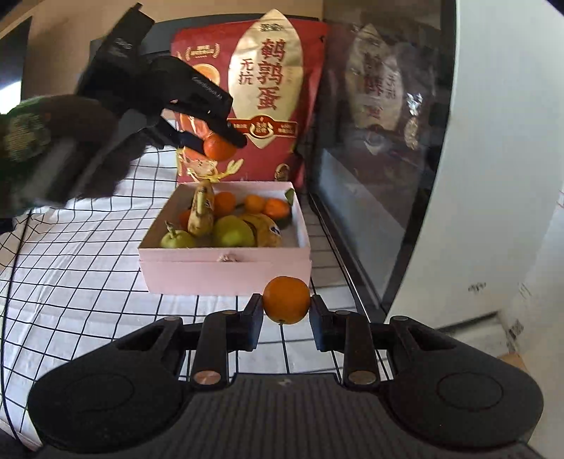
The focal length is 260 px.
The true width of the small orange at <284, 295> is 1 in.
distance from the small orange at <284, 295> to the pink box at <173, 271> is roughly 8 in
Of the small orange at <284, 295> and the pink box, nearest the camera position is the small orange.
